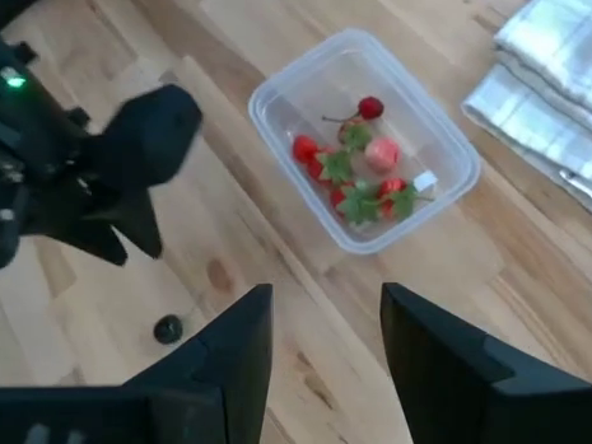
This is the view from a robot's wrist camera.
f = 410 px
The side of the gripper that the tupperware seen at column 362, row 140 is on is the right.
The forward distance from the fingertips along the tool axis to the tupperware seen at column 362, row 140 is 11.0 inches.
